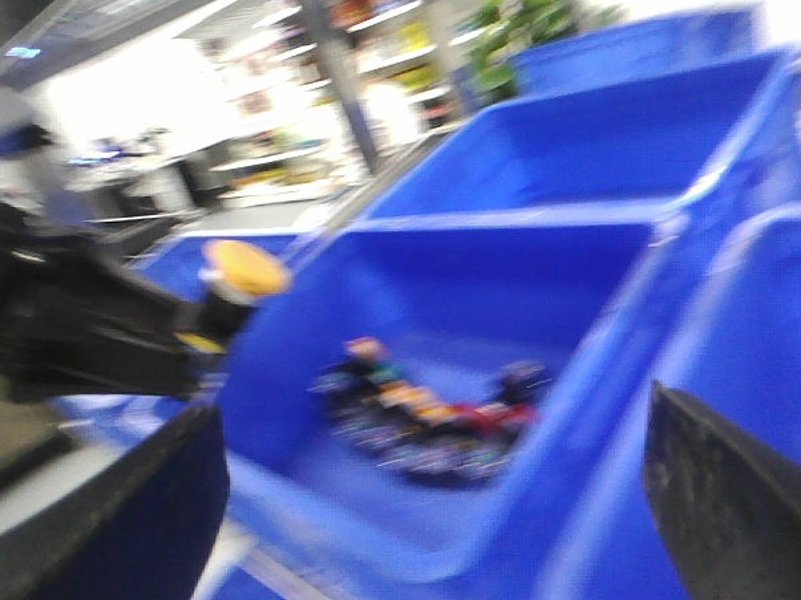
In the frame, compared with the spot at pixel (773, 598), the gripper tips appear higher.
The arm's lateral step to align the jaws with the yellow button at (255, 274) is 81 mm to the left.
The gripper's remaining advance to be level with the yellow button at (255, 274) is 186 mm.
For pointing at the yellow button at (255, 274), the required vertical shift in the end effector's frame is down.
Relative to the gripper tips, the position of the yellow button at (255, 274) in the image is higher.
